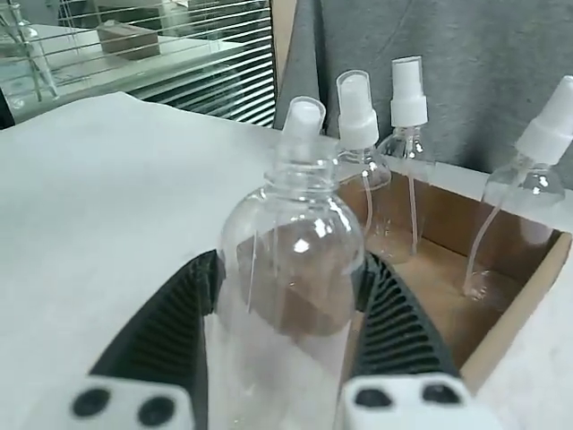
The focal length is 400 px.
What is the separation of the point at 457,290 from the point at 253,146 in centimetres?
33.7

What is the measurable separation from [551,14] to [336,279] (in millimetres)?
332

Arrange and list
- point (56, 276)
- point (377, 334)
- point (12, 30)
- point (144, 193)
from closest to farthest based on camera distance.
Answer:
point (377, 334) → point (56, 276) → point (144, 193) → point (12, 30)

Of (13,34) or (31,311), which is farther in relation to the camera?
(13,34)

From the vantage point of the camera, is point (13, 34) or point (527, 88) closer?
point (527, 88)

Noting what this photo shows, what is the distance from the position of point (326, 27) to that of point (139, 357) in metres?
0.450

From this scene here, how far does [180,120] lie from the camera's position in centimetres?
62.9

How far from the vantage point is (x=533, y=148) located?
0.216m

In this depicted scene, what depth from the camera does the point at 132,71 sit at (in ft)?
2.473

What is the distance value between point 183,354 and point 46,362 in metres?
0.214

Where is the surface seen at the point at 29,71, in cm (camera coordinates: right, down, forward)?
(-40.8, -22.0, 61.7)

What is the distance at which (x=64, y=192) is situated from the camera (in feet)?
1.426

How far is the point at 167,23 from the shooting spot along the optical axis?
82.5 cm

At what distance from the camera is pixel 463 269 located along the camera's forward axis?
31.9cm

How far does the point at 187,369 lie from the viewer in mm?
89

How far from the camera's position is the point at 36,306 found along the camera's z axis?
0.292 meters

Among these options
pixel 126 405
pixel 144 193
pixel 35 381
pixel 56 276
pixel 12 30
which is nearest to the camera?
pixel 126 405

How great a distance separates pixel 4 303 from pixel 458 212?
0.344 meters

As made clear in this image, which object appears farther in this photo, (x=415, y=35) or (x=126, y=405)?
(x=415, y=35)

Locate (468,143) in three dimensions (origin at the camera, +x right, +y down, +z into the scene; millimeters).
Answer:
(177, -73, 415)

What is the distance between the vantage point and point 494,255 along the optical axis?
0.271 meters

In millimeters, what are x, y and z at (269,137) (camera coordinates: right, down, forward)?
(-36, -110, 570)

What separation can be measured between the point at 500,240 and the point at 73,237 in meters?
0.347
